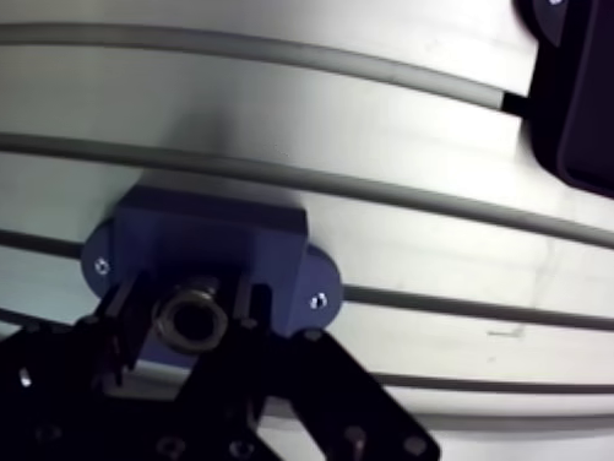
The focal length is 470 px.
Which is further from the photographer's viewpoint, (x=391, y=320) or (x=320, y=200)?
(x=391, y=320)

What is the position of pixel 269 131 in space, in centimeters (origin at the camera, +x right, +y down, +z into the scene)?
(-1.5, -3.9, 18.3)

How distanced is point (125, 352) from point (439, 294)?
14.4 cm

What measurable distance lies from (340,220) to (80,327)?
0.379 feet

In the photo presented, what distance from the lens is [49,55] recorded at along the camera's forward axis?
0.165 meters

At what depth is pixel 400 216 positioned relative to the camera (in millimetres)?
200

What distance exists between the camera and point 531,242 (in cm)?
20.7

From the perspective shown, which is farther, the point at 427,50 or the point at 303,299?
the point at 303,299

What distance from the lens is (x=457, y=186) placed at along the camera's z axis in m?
0.194

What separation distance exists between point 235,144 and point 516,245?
0.447 ft

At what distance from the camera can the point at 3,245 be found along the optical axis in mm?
201

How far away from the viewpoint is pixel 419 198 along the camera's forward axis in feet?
0.662

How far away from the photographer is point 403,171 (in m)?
0.191

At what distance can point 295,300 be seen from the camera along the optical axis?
8.03 inches

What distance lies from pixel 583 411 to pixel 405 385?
0.464 ft

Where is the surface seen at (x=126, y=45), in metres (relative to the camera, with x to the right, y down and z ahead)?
(-0.071, -0.075, 0.169)

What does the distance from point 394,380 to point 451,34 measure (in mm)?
176

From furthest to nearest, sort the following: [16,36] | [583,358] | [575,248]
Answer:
[583,358], [575,248], [16,36]

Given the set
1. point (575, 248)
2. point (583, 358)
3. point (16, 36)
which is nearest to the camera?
point (16, 36)

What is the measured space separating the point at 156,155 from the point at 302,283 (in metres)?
0.083

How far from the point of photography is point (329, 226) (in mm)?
201

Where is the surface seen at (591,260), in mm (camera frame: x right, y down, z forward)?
(149, 14, 212)
